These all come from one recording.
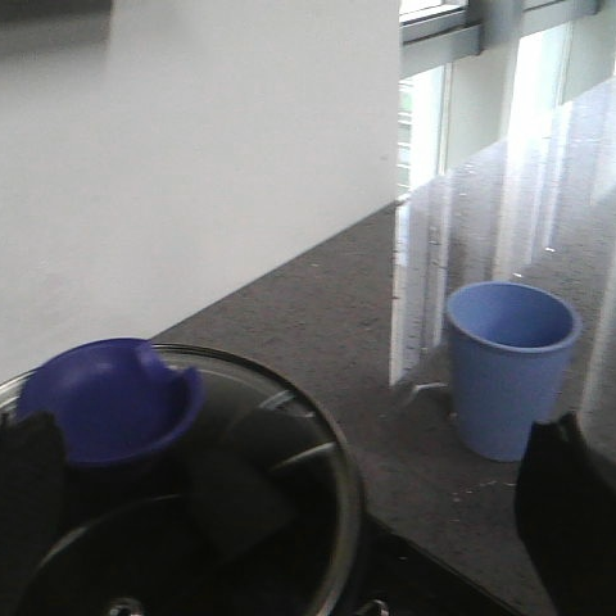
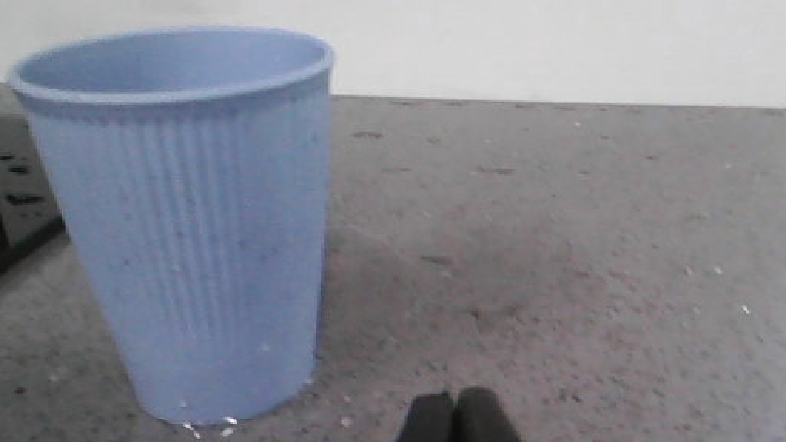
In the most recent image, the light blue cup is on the left.
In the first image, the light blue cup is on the right.
